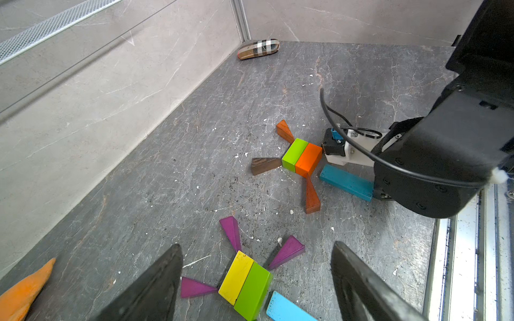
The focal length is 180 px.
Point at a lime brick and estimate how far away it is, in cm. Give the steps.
Location: (294, 153)
Edge pixels: (287, 169), (300, 139)
Apparent size = √((300 − 287)² + (169 − 139)²) = 33 px
Real size ≈ 6.6 cm
Depth = focal length × real size ÷ apparent size = 180 × 6.6 ÷ 33 = 36.0 cm
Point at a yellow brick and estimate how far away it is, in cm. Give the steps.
Location: (236, 278)
Edge pixels: (227, 273), (244, 282)
Apparent size = √((244 − 227)² + (282 − 273)²) = 19 px
Real size ≈ 2.9 cm
Depth = focal length × real size ÷ apparent size = 180 × 2.9 ÷ 19 = 27.5 cm
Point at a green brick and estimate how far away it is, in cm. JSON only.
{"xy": [252, 291], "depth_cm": 25.2}
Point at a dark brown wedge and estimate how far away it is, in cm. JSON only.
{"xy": [266, 165], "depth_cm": 37.8}
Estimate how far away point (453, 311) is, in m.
0.218
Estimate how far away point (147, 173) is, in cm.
47.9
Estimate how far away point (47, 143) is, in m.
0.415
